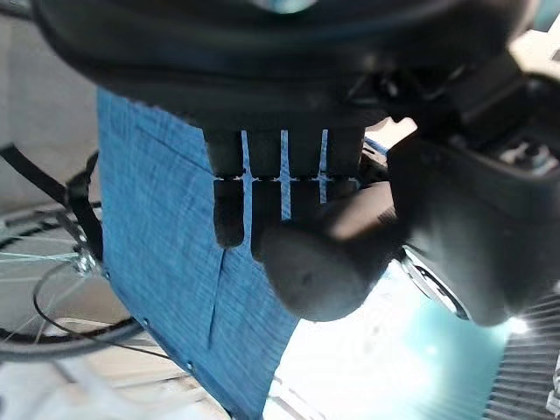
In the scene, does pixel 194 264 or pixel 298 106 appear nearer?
pixel 298 106

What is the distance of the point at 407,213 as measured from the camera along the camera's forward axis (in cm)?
7.2

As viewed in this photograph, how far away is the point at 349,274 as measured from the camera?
0.071 metres

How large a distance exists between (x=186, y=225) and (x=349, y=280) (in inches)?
16.75

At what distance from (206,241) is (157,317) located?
0.823ft

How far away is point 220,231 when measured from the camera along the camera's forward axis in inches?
5.61

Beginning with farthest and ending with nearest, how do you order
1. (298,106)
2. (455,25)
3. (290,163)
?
(290,163) > (298,106) > (455,25)

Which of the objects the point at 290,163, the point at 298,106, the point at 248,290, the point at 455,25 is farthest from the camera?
the point at 248,290

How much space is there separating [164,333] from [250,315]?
26.4cm

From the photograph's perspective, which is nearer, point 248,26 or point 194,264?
point 248,26

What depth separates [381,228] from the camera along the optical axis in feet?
0.265

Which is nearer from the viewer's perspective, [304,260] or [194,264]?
[304,260]

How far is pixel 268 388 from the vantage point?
1.349ft

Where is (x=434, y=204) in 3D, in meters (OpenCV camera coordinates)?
(0.032, -0.003, 0.060)

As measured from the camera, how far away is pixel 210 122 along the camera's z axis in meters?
0.078

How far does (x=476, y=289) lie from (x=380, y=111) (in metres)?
0.048

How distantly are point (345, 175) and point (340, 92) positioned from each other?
77mm

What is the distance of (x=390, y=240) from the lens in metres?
0.082

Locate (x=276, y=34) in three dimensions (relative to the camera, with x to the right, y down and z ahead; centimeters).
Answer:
(-0.3, -2.9, 4.2)

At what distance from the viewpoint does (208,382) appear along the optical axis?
0.491 metres

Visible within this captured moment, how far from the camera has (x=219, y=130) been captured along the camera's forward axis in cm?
11.7

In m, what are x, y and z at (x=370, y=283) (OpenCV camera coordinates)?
(0.021, 0.018, 0.073)

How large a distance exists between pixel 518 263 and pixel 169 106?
80mm
